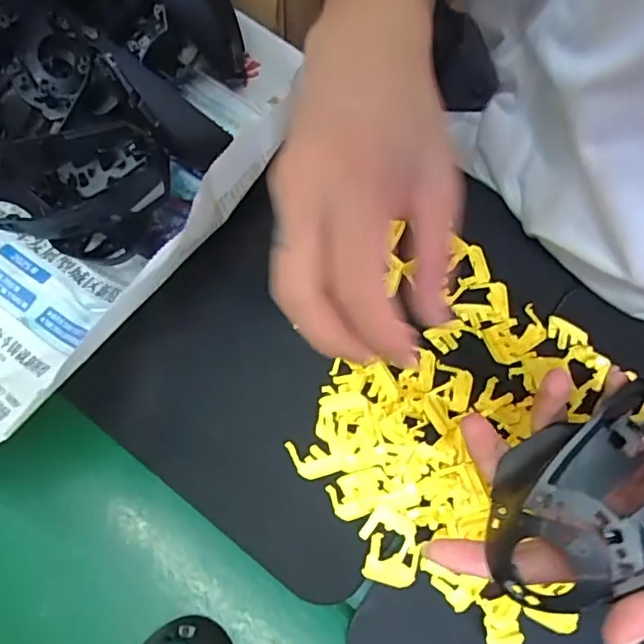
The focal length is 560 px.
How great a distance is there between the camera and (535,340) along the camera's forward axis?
0.367 m

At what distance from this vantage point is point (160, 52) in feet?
1.298

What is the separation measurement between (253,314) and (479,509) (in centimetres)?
19.0

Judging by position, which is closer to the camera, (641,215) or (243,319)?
(641,215)

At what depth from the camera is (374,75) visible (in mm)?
249

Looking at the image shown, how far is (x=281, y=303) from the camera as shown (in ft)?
0.723

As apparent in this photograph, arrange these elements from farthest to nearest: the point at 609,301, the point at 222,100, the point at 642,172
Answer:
the point at 222,100, the point at 609,301, the point at 642,172

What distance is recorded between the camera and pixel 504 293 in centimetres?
37.7

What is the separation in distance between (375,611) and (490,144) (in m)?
0.327

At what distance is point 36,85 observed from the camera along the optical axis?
0.383 m

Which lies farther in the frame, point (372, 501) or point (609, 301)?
point (609, 301)

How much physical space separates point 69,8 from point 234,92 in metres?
0.118

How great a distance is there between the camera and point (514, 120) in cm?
40.2

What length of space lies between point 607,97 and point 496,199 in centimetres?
14.0

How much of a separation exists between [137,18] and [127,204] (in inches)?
6.25

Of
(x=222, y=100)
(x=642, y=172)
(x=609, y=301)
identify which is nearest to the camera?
(x=642, y=172)

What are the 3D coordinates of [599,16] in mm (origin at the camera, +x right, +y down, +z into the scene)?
(122, -133, 252)

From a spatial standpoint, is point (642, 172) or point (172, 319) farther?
point (172, 319)

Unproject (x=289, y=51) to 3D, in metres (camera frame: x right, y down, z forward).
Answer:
(-0.026, -0.212, 0.455)

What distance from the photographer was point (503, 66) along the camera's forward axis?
1.264 feet

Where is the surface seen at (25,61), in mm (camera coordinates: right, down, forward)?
(-195, -170, 379)

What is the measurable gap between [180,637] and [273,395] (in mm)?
148

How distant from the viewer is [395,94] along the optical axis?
0.243 metres
